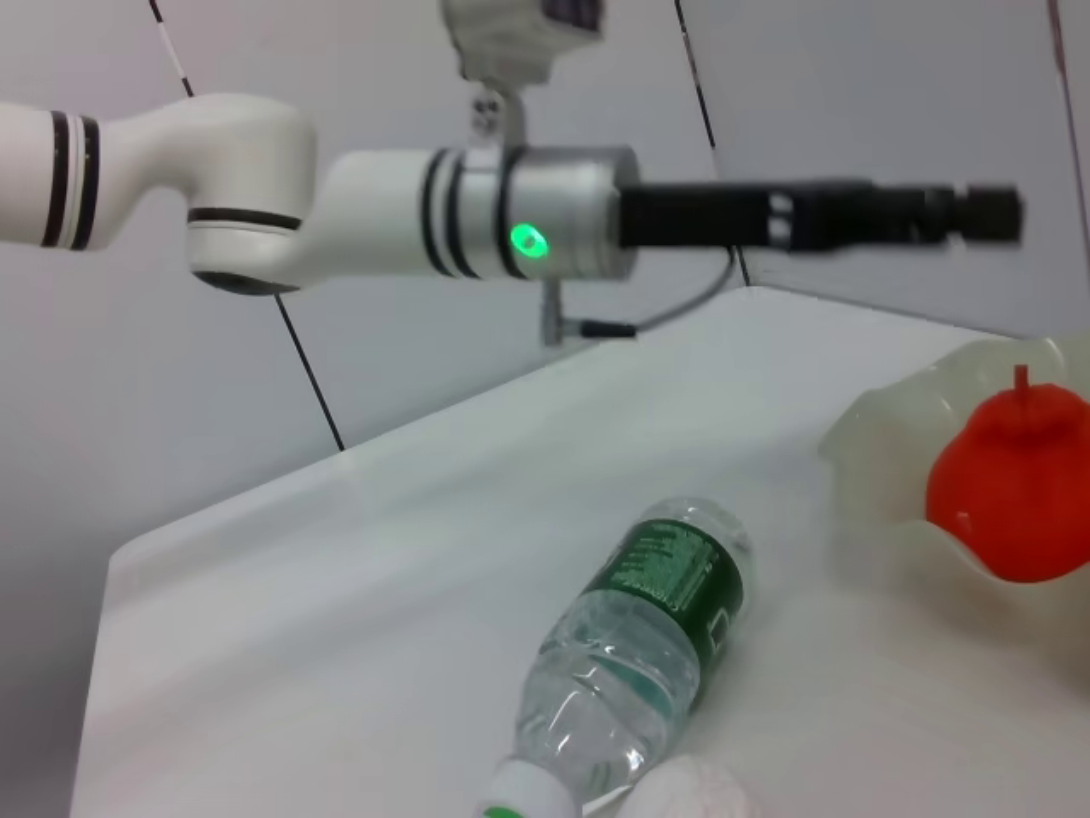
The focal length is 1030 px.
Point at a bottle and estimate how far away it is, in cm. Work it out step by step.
Location: (622, 665)
Edge pixels: (549, 634), (688, 707)
Apparent span = sqrt((688 - 549)^2 + (707 - 634)^2) = 157 px
Real span: about 6.0 cm
Distance = focal length * real span / apparent span = 1030 * 6.0 / 157 = 39.4 cm
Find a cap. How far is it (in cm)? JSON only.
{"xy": [523, 791], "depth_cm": 34.3}
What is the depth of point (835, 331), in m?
0.776
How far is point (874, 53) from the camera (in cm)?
67.2
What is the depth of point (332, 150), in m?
0.813
